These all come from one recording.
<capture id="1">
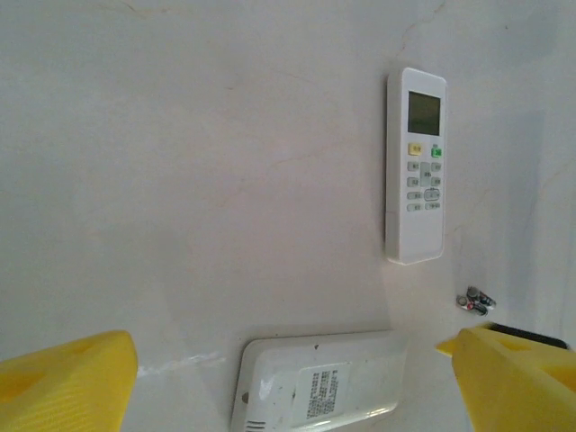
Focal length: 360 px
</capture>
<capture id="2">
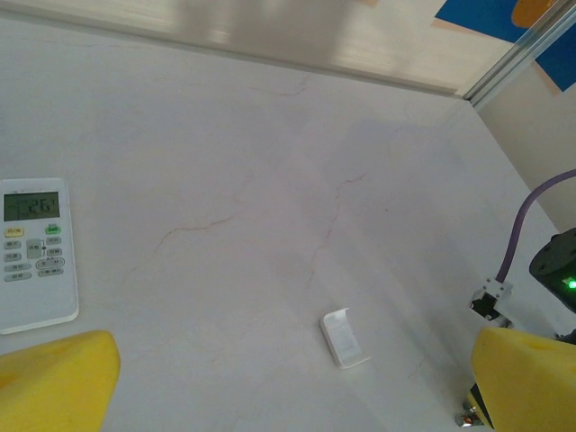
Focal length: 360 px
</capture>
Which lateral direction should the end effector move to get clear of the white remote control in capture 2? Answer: right
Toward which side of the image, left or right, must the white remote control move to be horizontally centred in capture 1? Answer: left
